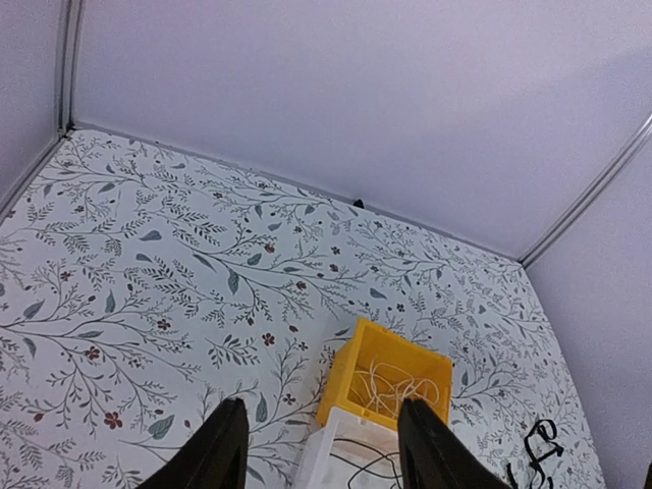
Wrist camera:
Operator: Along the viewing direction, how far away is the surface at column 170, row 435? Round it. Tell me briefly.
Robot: Close to 28 centimeters.
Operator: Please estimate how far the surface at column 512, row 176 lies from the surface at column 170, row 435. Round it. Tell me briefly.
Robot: Around 79 centimeters.
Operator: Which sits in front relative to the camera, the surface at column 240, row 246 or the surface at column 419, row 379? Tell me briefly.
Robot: The surface at column 419, row 379, I think.
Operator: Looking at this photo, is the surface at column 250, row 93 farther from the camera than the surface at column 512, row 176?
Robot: no
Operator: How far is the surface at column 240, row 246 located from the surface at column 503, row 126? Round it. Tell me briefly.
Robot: Straight line: 55 centimeters.
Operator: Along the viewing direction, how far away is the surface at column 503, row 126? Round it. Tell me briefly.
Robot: That's 61 centimeters.
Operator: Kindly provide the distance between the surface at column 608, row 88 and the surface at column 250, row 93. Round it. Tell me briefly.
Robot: Best guess: 75 centimeters.
